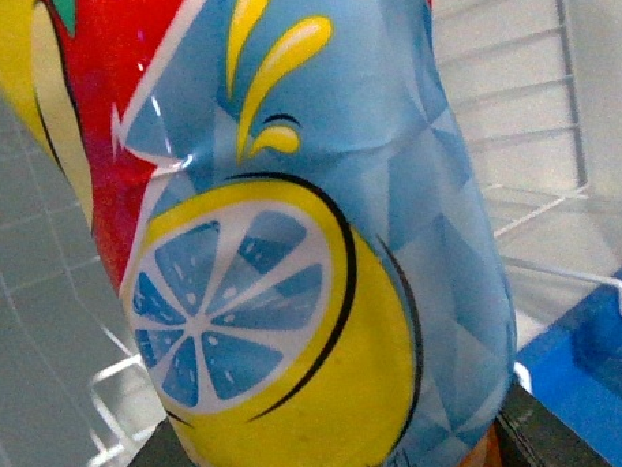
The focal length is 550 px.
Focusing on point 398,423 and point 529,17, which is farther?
point 529,17

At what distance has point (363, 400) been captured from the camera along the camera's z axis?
0.205ft

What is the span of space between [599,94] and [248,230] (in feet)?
1.540

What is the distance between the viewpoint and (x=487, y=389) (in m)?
0.072

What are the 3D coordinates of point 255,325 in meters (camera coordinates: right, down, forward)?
(-0.006, 0.011, 0.063)

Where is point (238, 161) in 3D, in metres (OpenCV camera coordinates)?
(-0.008, -0.008, 0.063)

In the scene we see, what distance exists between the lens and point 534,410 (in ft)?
0.257

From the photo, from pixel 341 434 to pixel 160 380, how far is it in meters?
0.024

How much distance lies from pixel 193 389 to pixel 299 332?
0.051 ft

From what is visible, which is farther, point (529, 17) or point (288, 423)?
point (529, 17)

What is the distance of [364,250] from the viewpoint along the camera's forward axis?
6.2cm

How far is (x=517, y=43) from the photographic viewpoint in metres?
0.487

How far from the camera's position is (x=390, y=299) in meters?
0.062

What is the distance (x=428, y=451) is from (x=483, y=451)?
1.5cm

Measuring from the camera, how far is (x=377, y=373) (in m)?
0.063

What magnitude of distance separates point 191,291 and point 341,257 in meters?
0.018

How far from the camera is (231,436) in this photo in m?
0.065

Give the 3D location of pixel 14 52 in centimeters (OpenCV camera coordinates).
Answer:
(-3.5, -2.1, 6.4)

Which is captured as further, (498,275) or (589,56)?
(589,56)

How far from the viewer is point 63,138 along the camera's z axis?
0.066 meters

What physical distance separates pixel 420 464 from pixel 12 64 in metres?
0.069
